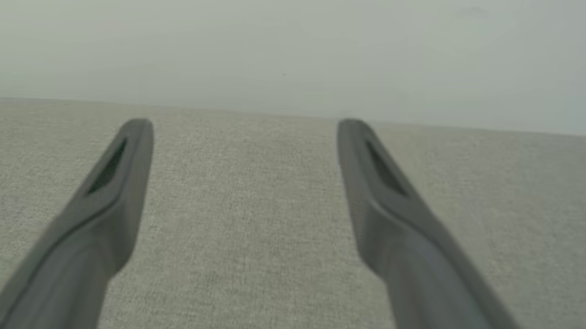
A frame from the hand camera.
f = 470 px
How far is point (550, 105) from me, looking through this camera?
Somewhere near 0.647 meters.

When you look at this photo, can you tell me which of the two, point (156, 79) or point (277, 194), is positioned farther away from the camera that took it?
That's point (156, 79).

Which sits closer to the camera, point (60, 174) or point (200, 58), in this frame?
Point (60, 174) sits closer.

